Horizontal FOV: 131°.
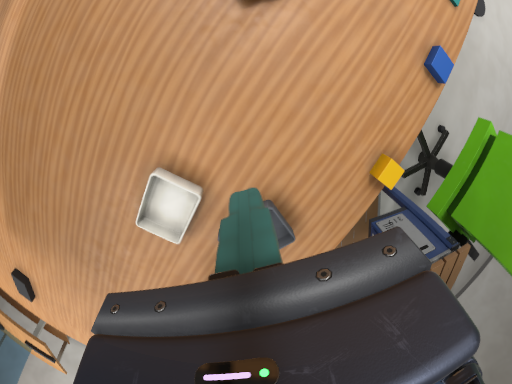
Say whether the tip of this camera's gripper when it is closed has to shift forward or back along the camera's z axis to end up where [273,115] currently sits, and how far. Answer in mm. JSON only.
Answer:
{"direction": "forward", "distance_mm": 242}

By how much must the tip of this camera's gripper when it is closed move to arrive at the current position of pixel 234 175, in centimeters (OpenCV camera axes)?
(-3.7, -4.0, 29.1)

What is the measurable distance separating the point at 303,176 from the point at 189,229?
11.06 inches

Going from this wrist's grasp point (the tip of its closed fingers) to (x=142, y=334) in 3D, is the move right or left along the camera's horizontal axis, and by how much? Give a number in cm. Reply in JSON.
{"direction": "left", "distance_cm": 2.7}

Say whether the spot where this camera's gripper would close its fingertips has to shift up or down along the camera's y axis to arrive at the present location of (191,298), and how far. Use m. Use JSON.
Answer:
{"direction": "down", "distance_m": 0.025}

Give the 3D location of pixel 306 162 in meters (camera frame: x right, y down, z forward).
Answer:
(0.102, -0.060, 0.440)

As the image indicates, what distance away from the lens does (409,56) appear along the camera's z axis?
1.116 feet

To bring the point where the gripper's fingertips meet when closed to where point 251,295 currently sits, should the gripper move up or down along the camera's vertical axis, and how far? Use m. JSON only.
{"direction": "down", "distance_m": 0.021}

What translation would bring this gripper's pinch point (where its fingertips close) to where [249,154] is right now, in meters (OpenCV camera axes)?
(-0.007, -0.079, 0.273)

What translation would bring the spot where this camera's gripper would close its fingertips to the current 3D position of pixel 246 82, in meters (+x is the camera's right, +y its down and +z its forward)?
(-0.011, -0.202, 0.212)

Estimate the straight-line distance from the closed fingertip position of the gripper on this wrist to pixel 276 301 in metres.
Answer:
0.102

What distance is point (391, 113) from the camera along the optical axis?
399mm

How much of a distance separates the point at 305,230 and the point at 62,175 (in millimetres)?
623

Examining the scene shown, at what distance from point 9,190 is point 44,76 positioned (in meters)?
0.422

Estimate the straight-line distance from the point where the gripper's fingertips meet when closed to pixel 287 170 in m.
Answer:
0.305

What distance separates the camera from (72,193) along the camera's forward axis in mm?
432

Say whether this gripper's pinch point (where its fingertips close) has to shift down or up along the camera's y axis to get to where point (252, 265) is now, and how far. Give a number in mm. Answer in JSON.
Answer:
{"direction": "down", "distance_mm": 22}

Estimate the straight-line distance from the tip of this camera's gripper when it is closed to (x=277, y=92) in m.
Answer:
0.295

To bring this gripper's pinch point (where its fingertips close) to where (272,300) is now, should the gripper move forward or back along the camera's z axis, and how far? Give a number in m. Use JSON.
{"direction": "back", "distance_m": 0.099}

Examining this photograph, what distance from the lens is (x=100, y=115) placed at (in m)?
0.362
